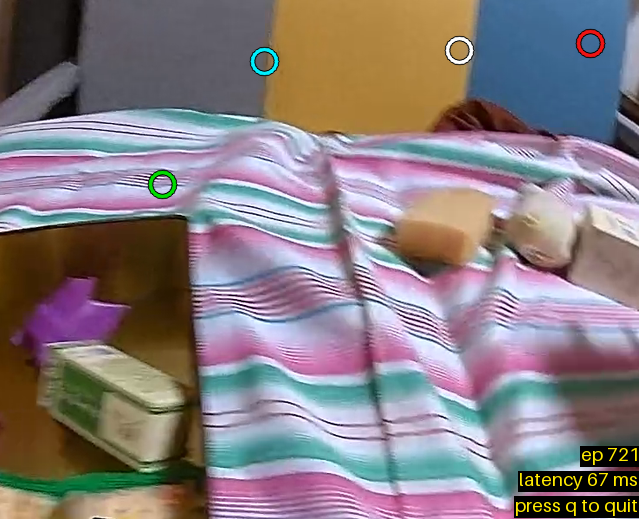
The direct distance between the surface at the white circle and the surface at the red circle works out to 0.312 meters.
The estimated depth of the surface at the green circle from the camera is 0.439 meters.
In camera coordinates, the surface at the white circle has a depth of 0.968 meters.
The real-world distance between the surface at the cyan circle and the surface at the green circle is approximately 0.603 meters.
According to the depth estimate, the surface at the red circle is 0.979 meters from the camera.
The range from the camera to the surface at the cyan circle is 0.956 meters.
